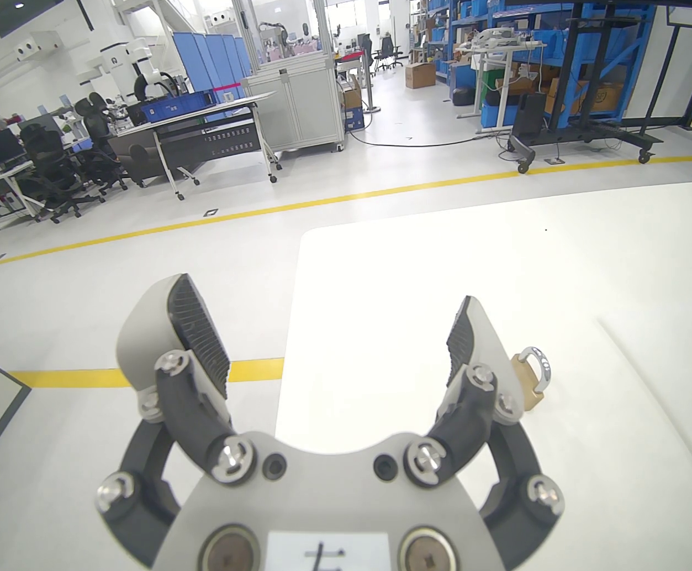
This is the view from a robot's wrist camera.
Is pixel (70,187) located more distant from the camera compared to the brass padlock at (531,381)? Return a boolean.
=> True
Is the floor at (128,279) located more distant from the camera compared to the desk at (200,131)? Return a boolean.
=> False
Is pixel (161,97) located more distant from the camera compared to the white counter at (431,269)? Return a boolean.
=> True
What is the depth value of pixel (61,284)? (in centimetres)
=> Maybe 180.1 cm.
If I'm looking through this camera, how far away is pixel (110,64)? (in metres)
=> Roughly 2.547 m.
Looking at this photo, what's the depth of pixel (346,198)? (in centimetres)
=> I'd estimate 210.1 cm.
